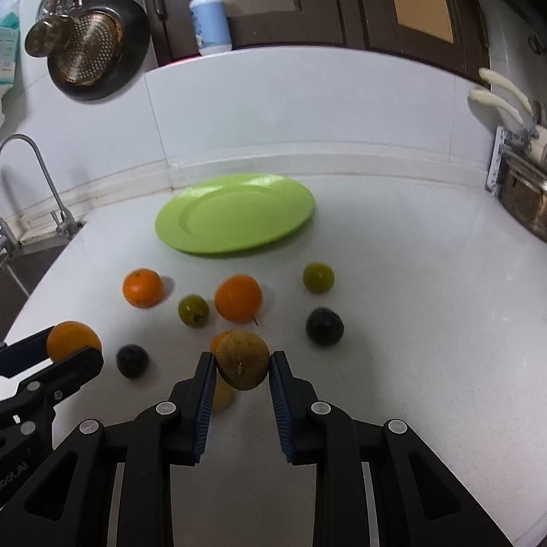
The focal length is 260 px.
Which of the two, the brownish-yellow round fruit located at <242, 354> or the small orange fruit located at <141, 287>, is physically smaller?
The brownish-yellow round fruit.
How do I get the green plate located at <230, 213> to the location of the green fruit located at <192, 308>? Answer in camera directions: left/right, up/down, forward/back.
0.024 metres to the left; 0.123 metres down; 0.142 metres back.
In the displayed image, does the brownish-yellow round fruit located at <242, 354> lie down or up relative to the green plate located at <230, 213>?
Down.
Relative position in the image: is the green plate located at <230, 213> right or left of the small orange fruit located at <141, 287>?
Right.
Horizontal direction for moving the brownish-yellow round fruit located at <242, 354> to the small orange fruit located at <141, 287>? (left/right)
Left.
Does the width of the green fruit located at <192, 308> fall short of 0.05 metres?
Yes.
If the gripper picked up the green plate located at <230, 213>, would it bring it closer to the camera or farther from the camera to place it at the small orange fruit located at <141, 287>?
Closer.
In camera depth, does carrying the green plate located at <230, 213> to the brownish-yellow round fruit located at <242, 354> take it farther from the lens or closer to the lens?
Closer.
